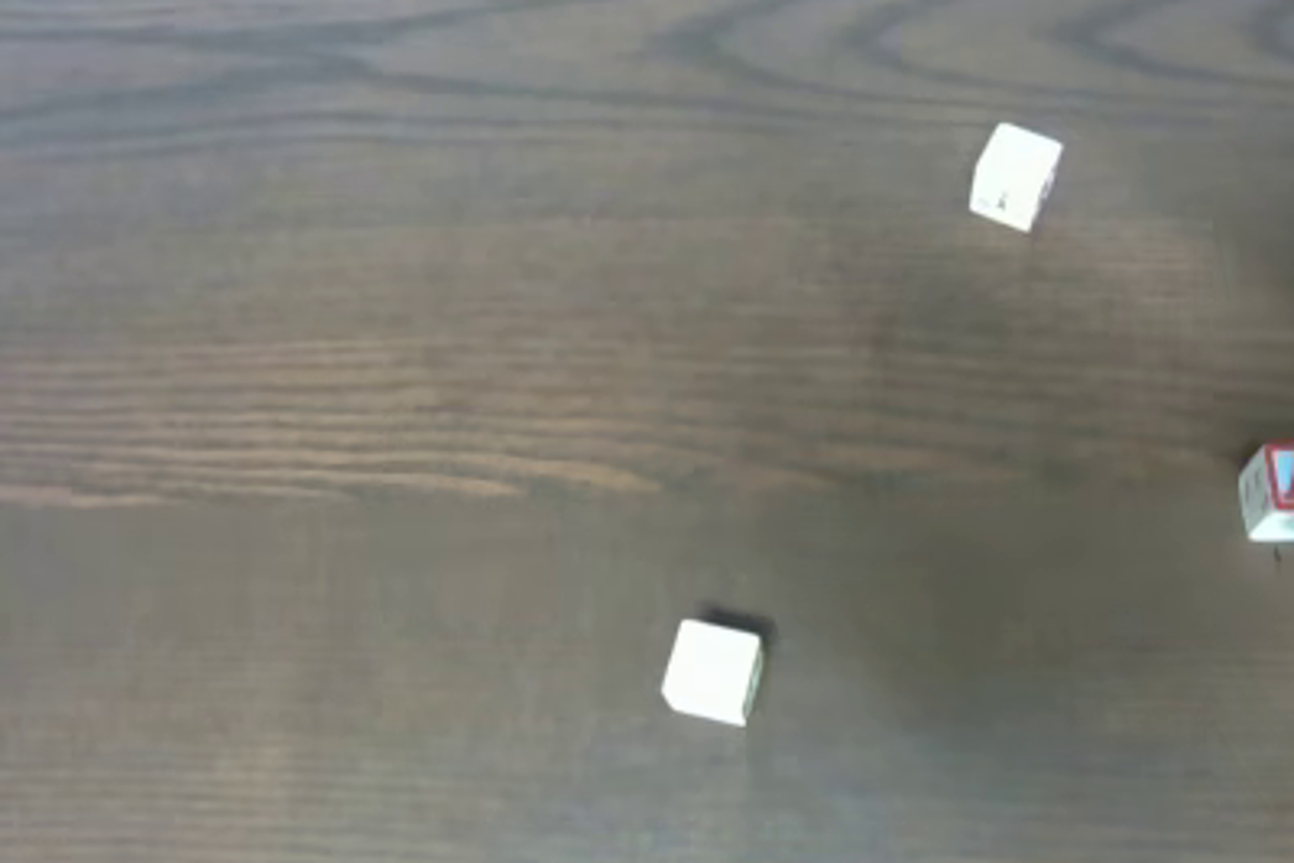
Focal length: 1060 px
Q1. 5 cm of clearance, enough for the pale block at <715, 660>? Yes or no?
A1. Yes.

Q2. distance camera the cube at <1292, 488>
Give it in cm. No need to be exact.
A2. Somewhere near 41 cm.

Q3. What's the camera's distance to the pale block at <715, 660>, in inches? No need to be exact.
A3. About 16 in.

